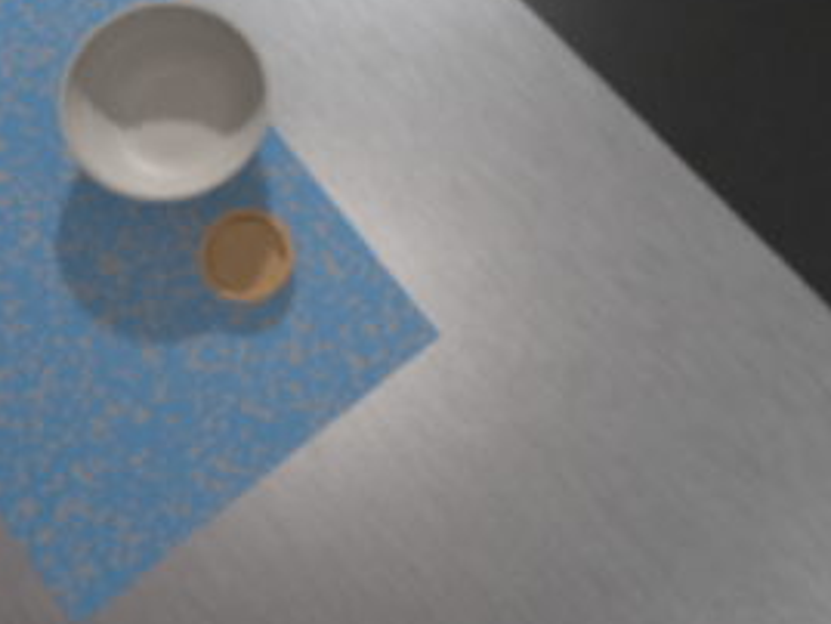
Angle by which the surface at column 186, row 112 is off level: 0°
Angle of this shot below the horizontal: 83°
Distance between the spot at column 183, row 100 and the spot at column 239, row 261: 10 centimetres
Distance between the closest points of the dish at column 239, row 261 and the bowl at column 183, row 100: 2 centimetres
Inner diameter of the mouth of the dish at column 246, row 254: 4 centimetres
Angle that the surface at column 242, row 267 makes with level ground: 0°
